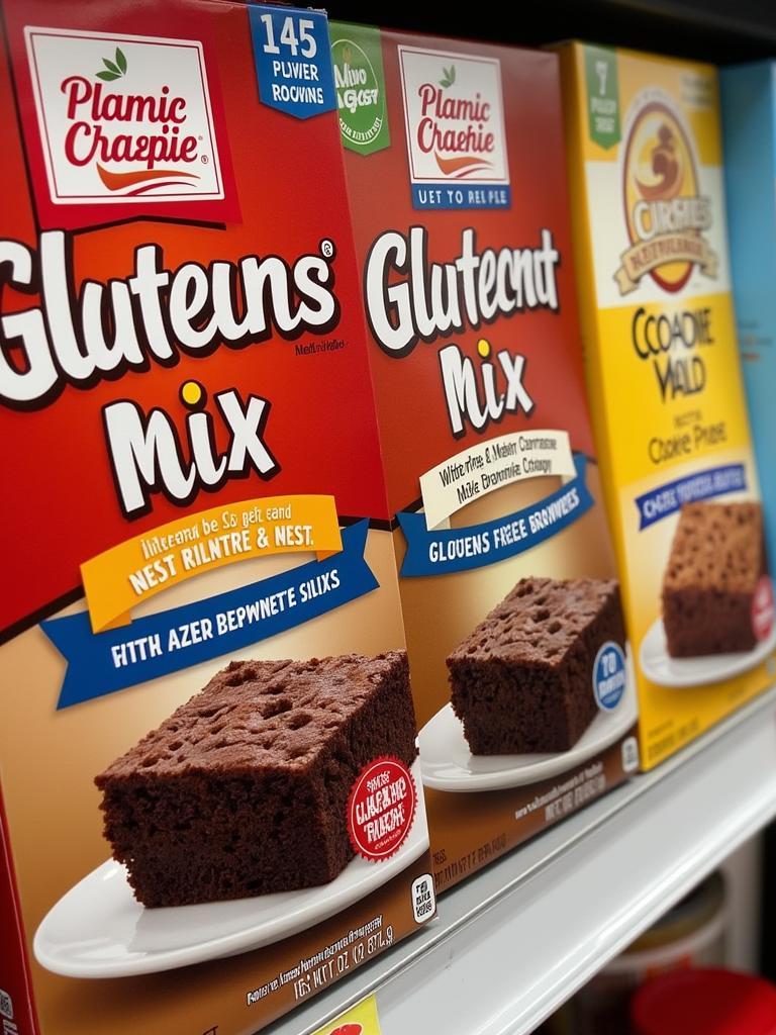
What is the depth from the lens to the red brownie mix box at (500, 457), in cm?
29.1
